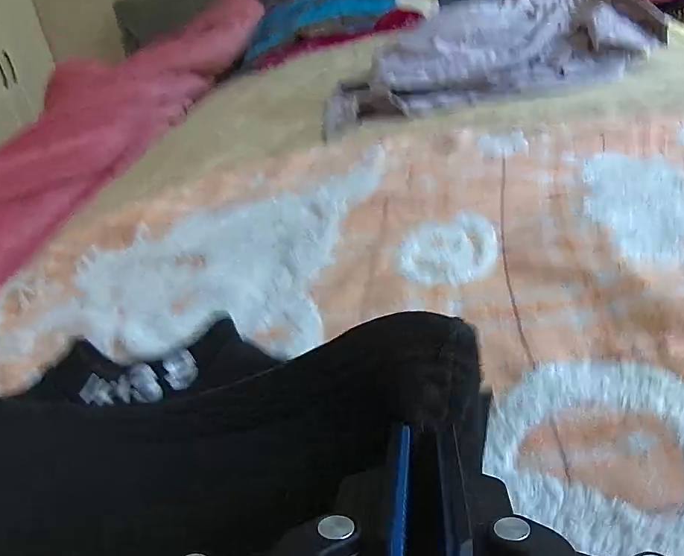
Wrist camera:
**Question:** Depth to the surface at (x=103, y=487), please. (Unit: cm)
**Answer:** 16.4 cm, roughly.

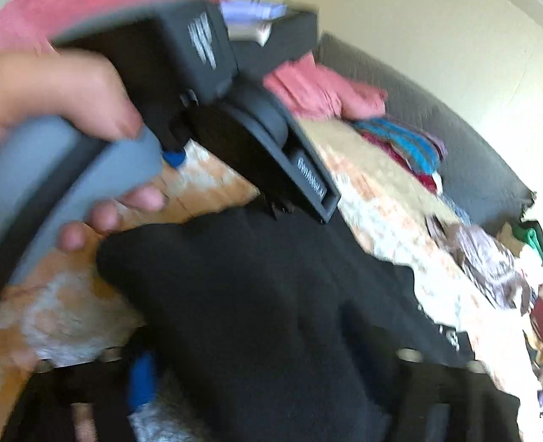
**Question:** Depth to the surface at (x=219, y=296), please. (Unit: cm)
**Answer:** 11.1 cm, roughly.

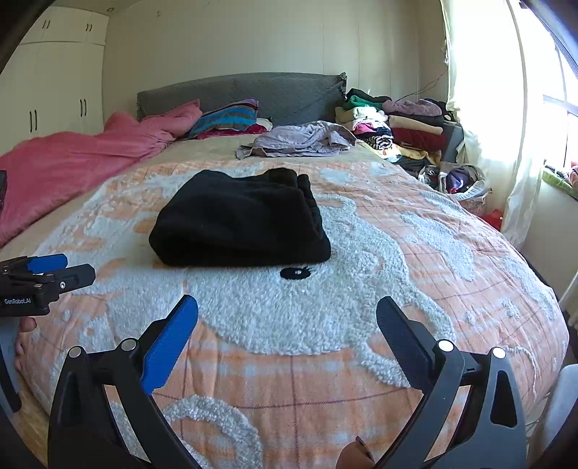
**Question:** Depth to the surface at (x=194, y=248), please. (Unit: cm)
**Answer:** 21.8 cm, roughly.

